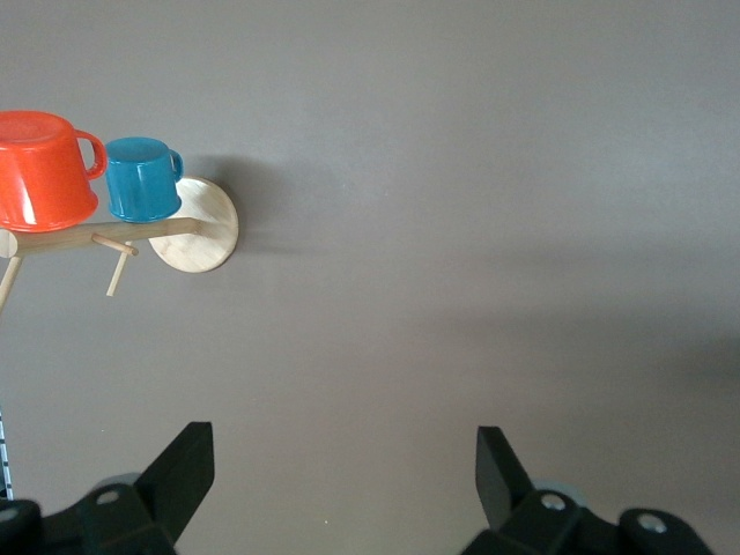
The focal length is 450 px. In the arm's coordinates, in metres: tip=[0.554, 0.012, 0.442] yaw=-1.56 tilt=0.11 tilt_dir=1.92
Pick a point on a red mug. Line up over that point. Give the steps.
Red mug: at (47, 195)
Where the gripper would land: (401, 286)
Error right in the image ≈ -0.247 m
Error up in the image ≈ 0.111 m
Image right, in the arm's axes = (cos(yaw), sin(yaw)) = (cos(-1.56), sin(-1.56)) = (0.011, -1.000)
Image up, in the arm's axes = (-sin(yaw), cos(yaw)) = (1.000, 0.011)
Move = error right × image right + error up × image up = -0.247 × (0.011, -1.000) + 0.111 × (1.000, 0.011) = (0.108, 0.248) m
Goal = tip + move = (0.554, 0.012) + (0.108, 0.248) = (0.662, 0.260) m
Length of the move = √(0.108² + 0.248²) = 0.270 m
Already lined up (within 0.02 m)? 0.270 ≥ 0.02, so no
